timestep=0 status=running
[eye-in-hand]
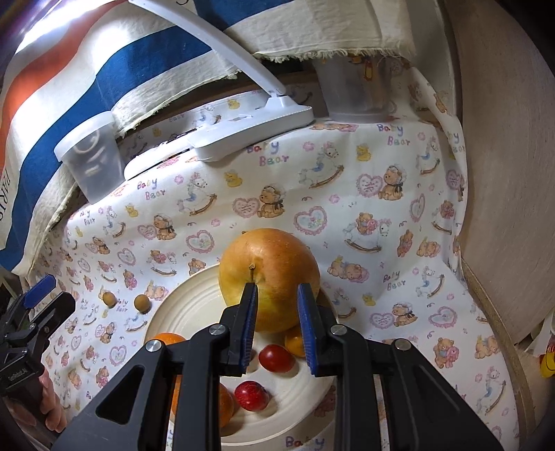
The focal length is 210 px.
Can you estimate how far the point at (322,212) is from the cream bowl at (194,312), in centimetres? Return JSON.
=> {"result_cm": 18.5}
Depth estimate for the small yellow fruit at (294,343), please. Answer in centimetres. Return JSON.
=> {"result_cm": 15.5}
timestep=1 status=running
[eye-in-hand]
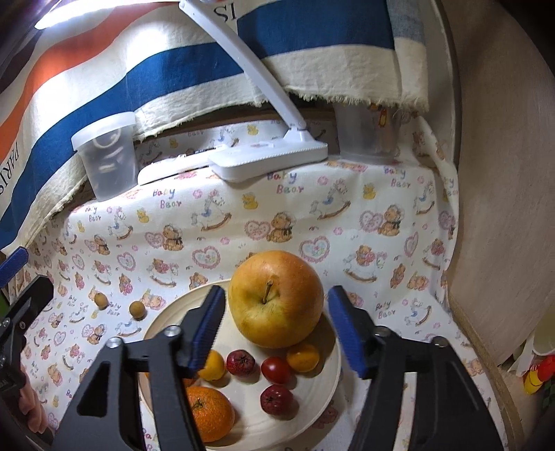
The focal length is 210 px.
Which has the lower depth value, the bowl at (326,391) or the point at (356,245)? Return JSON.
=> {"result": "bowl at (326,391)"}
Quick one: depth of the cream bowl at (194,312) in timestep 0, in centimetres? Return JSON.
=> {"result_cm": 22.3}
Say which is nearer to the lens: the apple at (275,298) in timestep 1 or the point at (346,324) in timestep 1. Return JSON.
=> {"result": "point at (346,324) in timestep 1"}
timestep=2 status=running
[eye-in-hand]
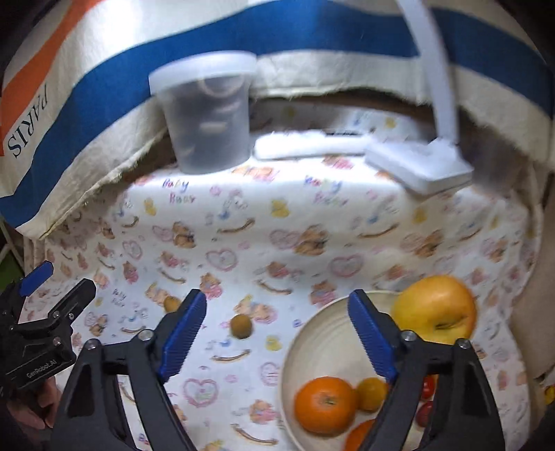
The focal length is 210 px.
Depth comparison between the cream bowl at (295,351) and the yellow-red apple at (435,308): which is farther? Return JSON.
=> {"result": "cream bowl"}
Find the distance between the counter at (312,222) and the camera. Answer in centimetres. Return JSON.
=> {"result_cm": 18.6}
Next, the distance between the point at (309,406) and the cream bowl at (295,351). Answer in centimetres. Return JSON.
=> {"result_cm": 6.2}
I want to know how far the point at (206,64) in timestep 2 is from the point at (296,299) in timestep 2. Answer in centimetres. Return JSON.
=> {"result_cm": 25.0}
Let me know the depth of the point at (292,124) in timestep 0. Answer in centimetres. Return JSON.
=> {"result_cm": 19.3}
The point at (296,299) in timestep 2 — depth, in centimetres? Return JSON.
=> {"result_cm": 23.7}
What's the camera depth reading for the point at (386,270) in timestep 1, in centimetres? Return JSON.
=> {"result_cm": 23.3}
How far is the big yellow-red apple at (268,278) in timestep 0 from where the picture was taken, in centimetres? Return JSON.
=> {"result_cm": 14.2}
